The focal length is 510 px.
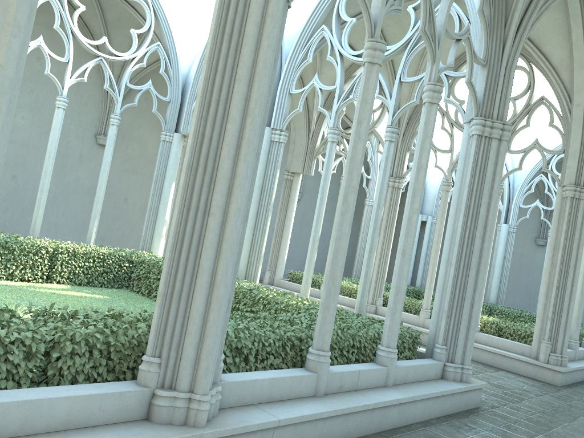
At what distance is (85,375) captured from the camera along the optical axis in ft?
12.6

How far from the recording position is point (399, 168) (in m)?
13.8

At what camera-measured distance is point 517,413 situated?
7333mm

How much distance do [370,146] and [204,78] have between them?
16079 mm

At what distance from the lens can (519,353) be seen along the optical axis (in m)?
10.9

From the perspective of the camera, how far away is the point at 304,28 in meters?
10.3

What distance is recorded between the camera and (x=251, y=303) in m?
8.90

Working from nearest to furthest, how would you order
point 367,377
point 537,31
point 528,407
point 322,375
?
point 322,375
point 367,377
point 528,407
point 537,31

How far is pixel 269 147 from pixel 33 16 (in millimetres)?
7539

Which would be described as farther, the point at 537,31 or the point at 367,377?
the point at 537,31

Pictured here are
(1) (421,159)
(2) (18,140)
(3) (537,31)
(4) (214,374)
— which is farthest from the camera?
(2) (18,140)

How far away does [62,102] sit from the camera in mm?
11169

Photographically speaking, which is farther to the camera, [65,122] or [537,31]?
[65,122]

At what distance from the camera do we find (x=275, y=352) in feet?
17.3

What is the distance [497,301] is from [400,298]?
50.2 ft

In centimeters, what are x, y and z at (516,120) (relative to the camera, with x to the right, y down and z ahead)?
(526, -231, 1186)

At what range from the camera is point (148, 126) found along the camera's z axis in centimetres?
1734

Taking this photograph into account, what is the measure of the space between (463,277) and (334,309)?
2.78 m

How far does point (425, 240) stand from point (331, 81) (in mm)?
9390

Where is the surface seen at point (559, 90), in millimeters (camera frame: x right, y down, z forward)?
(5728, -2751, 10819)

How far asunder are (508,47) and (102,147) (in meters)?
12.9

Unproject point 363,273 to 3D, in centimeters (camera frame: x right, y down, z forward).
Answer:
(119, 91, 845)

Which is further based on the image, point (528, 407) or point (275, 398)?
point (528, 407)
